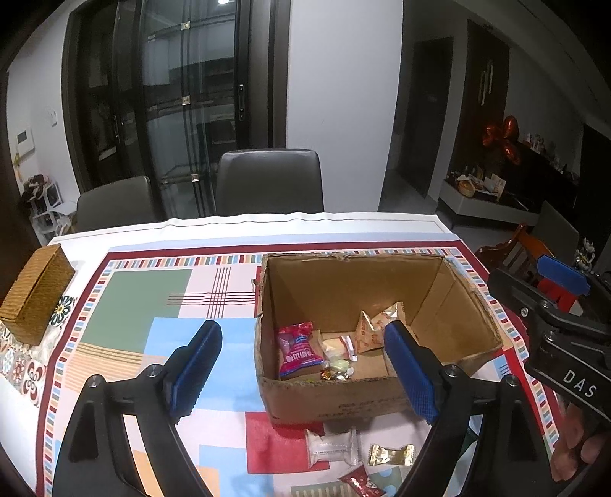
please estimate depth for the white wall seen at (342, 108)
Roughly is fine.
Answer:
I'd say 1.03 meters.
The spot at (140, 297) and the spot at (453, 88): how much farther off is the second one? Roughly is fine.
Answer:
1.21 meters, approximately.
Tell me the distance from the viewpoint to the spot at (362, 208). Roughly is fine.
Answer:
The camera is 1.45 meters from the spot at (362, 208).
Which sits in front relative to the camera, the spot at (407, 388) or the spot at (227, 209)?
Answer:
The spot at (407, 388), it seems.
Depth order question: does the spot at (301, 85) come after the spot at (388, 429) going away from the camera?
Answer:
Yes.
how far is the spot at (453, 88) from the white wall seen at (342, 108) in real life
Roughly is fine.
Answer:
Close to 1.79 meters.
